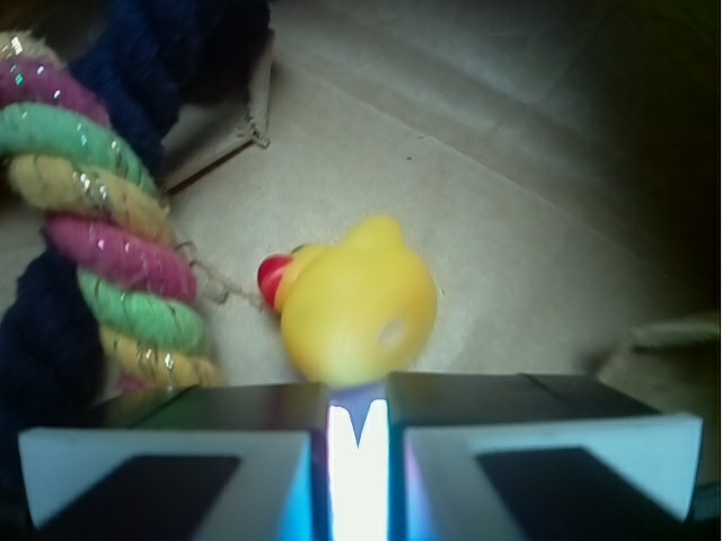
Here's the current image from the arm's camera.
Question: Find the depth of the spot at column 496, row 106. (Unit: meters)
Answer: Estimated at 0.101m.

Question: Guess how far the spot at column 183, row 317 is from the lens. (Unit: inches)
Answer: 2.7in from the camera.

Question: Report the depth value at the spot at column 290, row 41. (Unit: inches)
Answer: The spot at column 290, row 41 sits about 4.2in away.

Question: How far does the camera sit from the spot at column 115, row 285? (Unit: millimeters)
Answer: The spot at column 115, row 285 sits about 64mm away.

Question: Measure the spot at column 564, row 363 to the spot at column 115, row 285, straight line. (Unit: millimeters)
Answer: Best guess: 95mm.

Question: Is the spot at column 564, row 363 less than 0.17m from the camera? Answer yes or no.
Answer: Yes.

